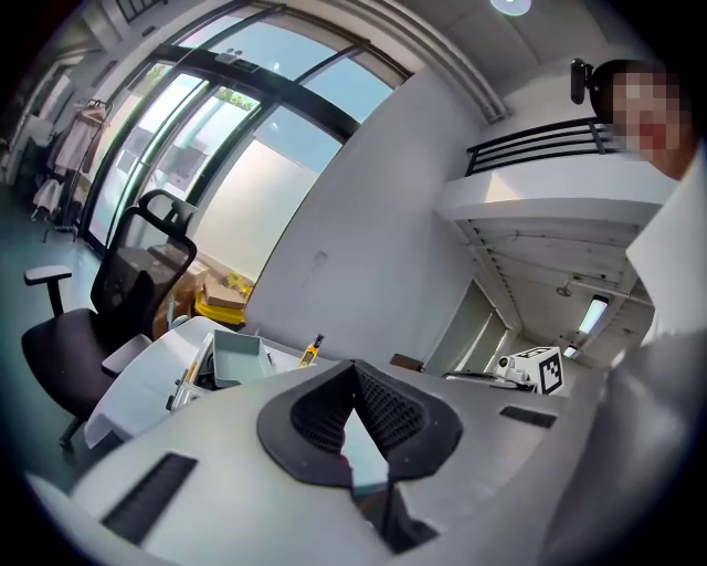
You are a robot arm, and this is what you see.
Identify the one closer to the camera: the point at pixel (236, 358) or the spot at (479, 279).
The point at pixel (236, 358).
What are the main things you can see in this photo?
Office chair, grey tray, yellow tool, cardboard boxes, clothes rack, glass doors, railing, person
Tell me if the spot at (418, 212) is farther away than the spot at (397, 390).
Yep.
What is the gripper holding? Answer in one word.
Nothing
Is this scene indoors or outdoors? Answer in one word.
Indoors
